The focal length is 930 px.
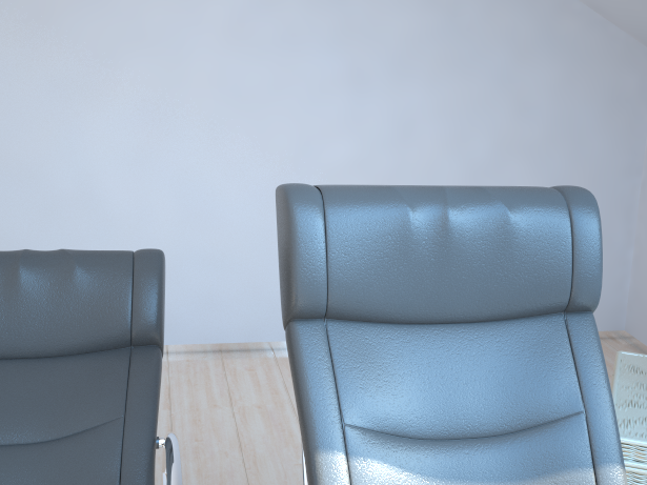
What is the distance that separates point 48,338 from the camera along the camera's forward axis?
2.49 metres

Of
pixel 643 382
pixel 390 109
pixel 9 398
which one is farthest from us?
pixel 390 109

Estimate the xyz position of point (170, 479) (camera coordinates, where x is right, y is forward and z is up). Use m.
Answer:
(-0.31, 1.96, -0.49)

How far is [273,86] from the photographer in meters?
4.27

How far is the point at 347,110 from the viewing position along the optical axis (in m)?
4.36

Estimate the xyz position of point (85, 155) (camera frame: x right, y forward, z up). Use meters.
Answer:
(-1.06, 4.20, 0.39)

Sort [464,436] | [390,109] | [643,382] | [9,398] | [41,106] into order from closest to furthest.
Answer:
[464,436]
[9,398]
[643,382]
[41,106]
[390,109]

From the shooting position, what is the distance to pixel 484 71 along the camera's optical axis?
4.43 metres

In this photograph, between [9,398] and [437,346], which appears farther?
[9,398]

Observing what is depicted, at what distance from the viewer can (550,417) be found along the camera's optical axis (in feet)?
6.56

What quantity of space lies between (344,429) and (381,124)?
2.69 meters

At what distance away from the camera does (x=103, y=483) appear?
2.22 meters

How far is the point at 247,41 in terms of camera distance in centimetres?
420

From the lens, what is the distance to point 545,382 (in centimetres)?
203

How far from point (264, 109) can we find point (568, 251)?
244 centimetres

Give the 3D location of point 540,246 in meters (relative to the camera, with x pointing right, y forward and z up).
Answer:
(0.49, 2.08, -0.01)

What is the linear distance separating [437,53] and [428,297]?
255 centimetres

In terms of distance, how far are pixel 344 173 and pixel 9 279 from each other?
7.15 feet

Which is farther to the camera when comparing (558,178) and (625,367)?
(558,178)

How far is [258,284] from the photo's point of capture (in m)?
4.49

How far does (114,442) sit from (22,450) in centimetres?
22

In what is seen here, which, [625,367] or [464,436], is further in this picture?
[625,367]

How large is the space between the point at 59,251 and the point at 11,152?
1.74m
